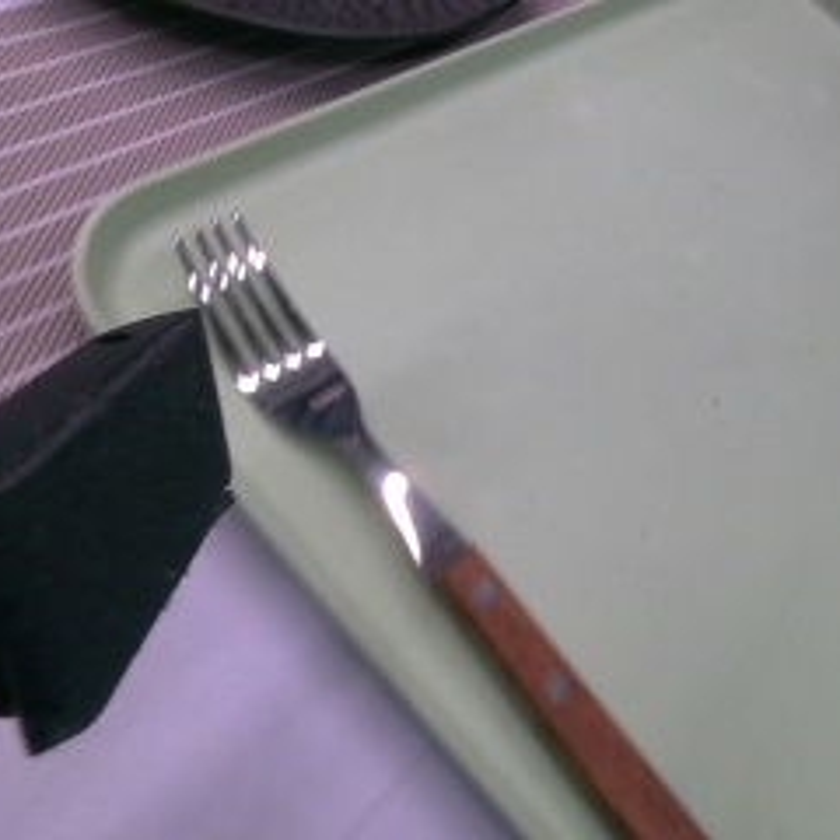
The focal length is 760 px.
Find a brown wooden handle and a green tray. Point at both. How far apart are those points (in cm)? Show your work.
Brown wooden handle: pixel (635, 796), depth ≈ 16.5 cm
Green tray: pixel (631, 236), depth ≈ 26.0 cm
Offset in the image plane ≈ 14.6 cm
Depth offset = 26.0 - 16.5 = 9.5 cm
Distance = √(offset in the image plane² + depth offset²) = √(14.6² + 9.5²) = 17.4 cm
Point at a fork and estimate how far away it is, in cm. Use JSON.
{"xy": [288, 376], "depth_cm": 19.4}
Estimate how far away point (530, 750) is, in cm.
17.2
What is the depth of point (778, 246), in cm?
28.2
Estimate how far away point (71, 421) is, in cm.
6.8
